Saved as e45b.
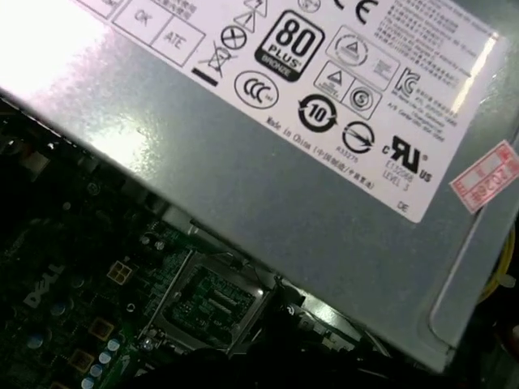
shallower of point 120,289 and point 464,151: Point 464,151.
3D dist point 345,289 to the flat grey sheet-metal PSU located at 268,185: 2.1 cm.
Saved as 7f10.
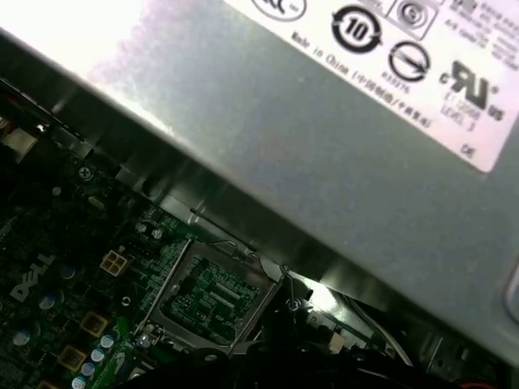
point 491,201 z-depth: 4.1 cm.
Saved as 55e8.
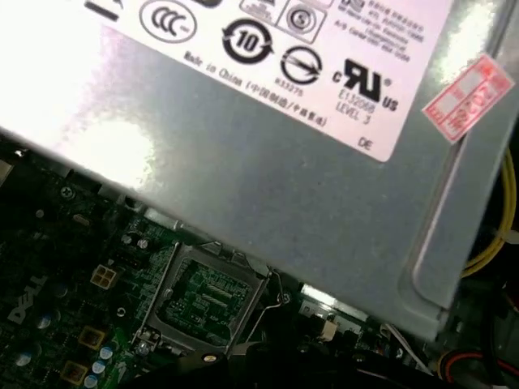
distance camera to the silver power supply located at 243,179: 4.2 cm.
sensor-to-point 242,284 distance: 17.9 cm.
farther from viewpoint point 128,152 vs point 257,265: Point 257,265.
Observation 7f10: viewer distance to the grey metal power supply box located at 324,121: 4.0 cm.
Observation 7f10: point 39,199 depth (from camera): 16.2 cm.
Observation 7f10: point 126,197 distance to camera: 17.2 cm.
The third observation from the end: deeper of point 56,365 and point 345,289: Point 56,365.
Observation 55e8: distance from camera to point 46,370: 16.2 cm.
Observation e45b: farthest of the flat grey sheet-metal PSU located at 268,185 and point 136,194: Point 136,194.
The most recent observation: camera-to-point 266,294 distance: 18.0 cm.
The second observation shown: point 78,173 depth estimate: 17.0 cm.
